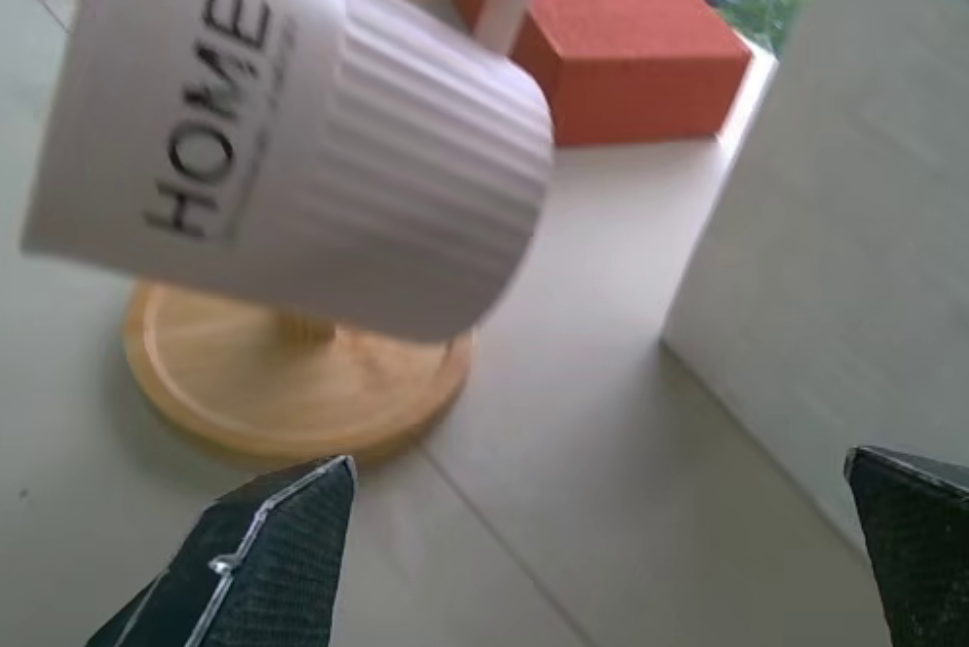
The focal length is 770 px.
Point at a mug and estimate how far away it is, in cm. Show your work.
Location: (280, 137)
Edge pixels: (71, 40), (551, 151)
Span in the image = √((551 − 71)² + (151 − 40)²) = 493 px
Actual span ≈ 10.9 cm
Depth = focal length × actual span / span in the image = 770 × 10.9 / 493 = 17.0 cm
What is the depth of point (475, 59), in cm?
19.1
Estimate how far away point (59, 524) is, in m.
0.238
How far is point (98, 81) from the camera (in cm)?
14.0
